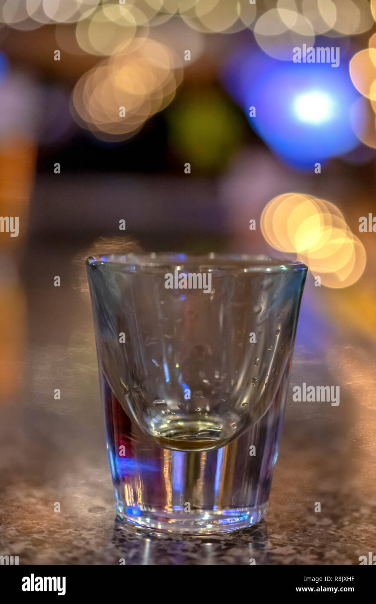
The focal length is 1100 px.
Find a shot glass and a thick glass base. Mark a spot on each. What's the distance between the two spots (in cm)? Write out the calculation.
Shot glass: pixel (192, 382), depth ≈ 23.6 cm
Thick glass base: pixel (193, 520), depth ≈ 23.8 cm
Gap across the image ≈ 3.0 cm
Depth gap = 23.8 − 23.6 = 0.2 cm
Straight-line distance = √(gap across the image² + depth gap²) = √(3.0² + 0.2²) = 3.0 cm
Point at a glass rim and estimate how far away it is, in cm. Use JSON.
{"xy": [199, 261], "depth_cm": 28.6}
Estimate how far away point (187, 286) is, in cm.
23.4
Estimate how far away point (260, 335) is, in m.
0.237
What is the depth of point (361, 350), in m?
0.373
